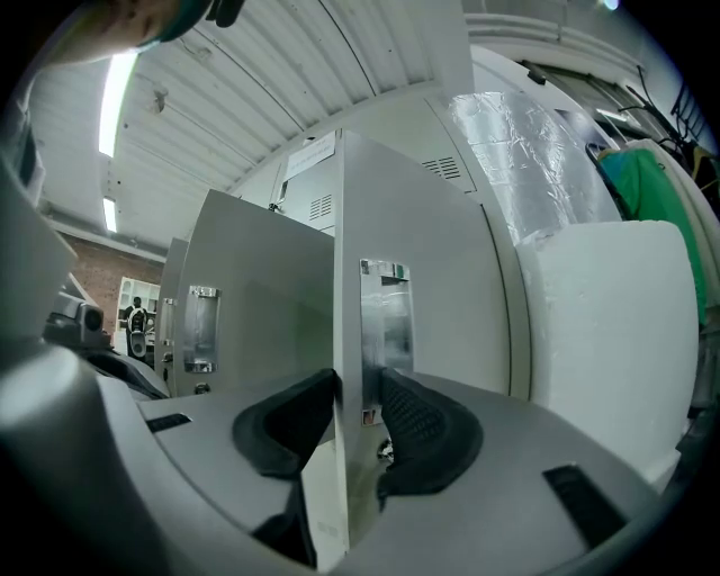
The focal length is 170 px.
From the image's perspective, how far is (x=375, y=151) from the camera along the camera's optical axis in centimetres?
13.5

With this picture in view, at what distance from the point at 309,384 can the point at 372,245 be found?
0.306ft

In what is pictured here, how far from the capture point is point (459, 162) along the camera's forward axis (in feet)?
0.884

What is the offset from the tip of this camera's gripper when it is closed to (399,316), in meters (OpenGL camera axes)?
(0.036, 0.031, -0.006)

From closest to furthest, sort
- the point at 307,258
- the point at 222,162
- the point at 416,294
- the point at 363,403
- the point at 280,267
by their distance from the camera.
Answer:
the point at 363,403 → the point at 416,294 → the point at 280,267 → the point at 307,258 → the point at 222,162

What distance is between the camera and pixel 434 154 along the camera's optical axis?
0.296 metres

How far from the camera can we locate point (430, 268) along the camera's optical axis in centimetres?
12.8

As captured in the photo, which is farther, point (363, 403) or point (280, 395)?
point (363, 403)

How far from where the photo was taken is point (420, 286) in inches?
4.78

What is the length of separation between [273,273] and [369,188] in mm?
198

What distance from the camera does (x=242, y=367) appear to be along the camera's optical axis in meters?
0.190

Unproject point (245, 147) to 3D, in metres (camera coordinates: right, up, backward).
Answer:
(-1.183, 1.444, -1.316)

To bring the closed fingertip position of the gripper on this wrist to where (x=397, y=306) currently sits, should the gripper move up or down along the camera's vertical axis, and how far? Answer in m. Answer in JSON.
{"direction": "up", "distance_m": 0.038}

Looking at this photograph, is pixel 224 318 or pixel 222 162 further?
pixel 222 162

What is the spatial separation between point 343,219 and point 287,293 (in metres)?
0.190

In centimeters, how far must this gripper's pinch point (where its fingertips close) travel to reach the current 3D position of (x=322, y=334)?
20.2

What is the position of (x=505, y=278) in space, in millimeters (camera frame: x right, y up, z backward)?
(220, 8, -206)

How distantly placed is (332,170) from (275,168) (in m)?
0.375

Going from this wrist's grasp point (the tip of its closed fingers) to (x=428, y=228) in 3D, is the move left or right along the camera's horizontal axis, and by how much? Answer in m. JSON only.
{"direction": "right", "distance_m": 0.067}

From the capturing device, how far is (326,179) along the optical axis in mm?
426

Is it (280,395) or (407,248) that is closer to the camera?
(280,395)

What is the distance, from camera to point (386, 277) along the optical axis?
11.4 cm

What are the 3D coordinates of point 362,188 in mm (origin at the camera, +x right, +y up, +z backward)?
(4, 75, -123)

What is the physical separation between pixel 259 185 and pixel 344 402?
2.811ft

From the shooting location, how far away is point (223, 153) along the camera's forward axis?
1288 mm

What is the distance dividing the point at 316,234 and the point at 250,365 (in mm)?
254

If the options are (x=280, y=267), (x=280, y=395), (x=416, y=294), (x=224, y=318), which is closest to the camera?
(x=280, y=395)
